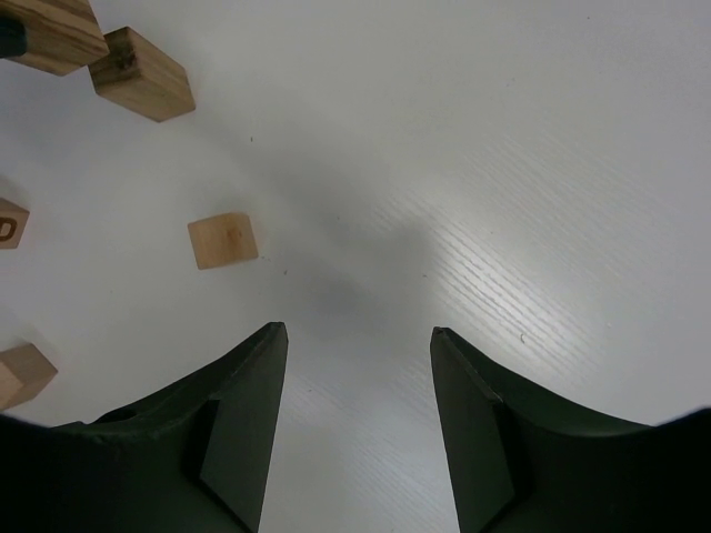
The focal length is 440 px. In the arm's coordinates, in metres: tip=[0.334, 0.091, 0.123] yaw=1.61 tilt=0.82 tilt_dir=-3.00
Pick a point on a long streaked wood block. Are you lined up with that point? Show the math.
Long streaked wood block: pixel (64, 39)
Where the gripper would land if lowered straight down: (380, 296)
Offset right in the image ≈ -0.127 m
Offset up in the image ≈ 0.120 m
Image right, in the arm's axes = (cos(yaw), sin(yaw)) = (cos(1.61), sin(1.61)) = (-0.039, 0.999)
Image up, in the arm's axes = (-sin(yaw), cos(yaw)) = (-0.999, -0.039)
Move = offset right × image right + offset up × image up = -0.127 × (-0.039, 0.999) + 0.120 × (-0.999, -0.039) = (-0.115, -0.132) m
Goal = tip + move = (0.334, 0.091) + (-0.115, -0.132) = (0.219, -0.041) m
Distance to move = √((-0.115)² + (-0.132)²) = 0.175 m
Lined up (within 0.02 m)? 0.175 ≥ 0.02, so no
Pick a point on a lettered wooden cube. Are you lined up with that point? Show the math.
Lettered wooden cube: pixel (26, 369)
Where the gripper would land if lowered straight down: (380, 296)
Offset right in the image ≈ -0.243 m
Offset up in the image ≈ -0.050 m
Image right, in the arm's axes = (cos(yaw), sin(yaw)) = (cos(1.61), sin(1.61)) = (-0.039, 0.999)
Image up, in the arm's axes = (-sin(yaw), cos(yaw)) = (-0.999, -0.039)
Move = offset right × image right + offset up × image up = -0.243 × (-0.039, 0.999) + (-0.050) × (-0.999, -0.039) = (0.059, -0.241) m
Goal = tip + move = (0.334, 0.091) + (0.059, -0.241) = (0.393, -0.150) m
Distance to move = √(0.059² + (-0.241)²) = 0.248 m
Lined up (within 0.02 m)? 0.248 ≥ 0.02, so no
